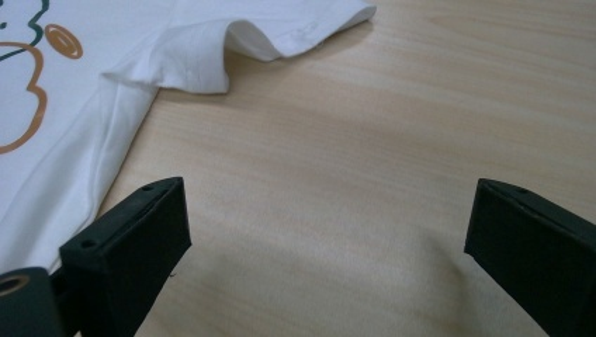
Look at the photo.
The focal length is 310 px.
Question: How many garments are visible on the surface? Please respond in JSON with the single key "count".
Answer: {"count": 1}

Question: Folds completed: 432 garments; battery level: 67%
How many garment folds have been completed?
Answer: A total of 432 garment folds have been completed.

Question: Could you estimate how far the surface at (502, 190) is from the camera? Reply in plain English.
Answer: It's 7.6 cm away.

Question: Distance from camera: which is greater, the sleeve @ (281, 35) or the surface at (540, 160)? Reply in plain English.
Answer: The sleeve @ (281, 35) lies farther out.

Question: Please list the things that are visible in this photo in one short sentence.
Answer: A white garment with a printed design lies on a light wood-grain surface, with black gripper jaws at the lower edges.

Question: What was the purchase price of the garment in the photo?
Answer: The photo cannot show that.

